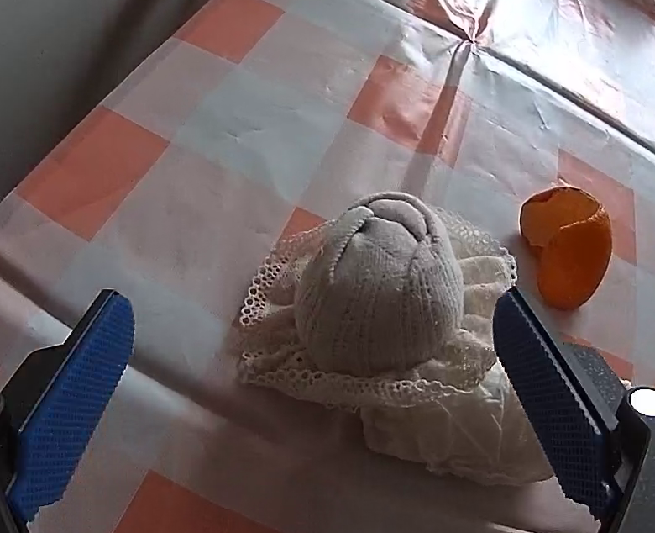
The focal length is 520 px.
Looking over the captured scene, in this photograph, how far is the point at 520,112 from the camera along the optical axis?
0.266m

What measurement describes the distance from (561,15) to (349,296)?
0.336 meters

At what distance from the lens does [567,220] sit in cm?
19.8

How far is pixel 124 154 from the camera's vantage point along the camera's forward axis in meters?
0.189

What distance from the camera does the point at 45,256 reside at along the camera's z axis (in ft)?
0.530

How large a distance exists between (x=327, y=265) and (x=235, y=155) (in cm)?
8.0

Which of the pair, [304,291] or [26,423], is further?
[304,291]

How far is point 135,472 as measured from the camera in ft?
0.463

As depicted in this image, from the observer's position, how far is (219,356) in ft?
0.543

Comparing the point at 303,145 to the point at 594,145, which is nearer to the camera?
the point at 303,145

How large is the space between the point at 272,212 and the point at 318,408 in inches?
2.99

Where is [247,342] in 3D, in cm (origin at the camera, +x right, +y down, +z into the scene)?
(-2.6, 2.5, 16.8)

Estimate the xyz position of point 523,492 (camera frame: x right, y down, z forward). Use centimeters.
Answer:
(7.1, 8.6, 16.8)

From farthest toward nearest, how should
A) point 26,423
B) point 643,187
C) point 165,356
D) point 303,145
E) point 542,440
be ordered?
point 643,187 → point 303,145 → point 165,356 → point 542,440 → point 26,423

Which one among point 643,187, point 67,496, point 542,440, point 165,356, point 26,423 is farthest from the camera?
point 643,187

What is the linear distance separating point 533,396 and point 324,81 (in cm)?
18.6

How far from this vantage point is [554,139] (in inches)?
10.38

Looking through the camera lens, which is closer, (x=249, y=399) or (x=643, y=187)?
(x=249, y=399)

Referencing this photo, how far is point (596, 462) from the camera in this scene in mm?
73

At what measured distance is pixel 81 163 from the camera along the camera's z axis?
0.182 meters

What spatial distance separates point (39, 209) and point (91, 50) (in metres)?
0.378

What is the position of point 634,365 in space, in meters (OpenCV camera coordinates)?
(0.140, 0.052, 0.207)

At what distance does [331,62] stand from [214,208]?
10.7cm
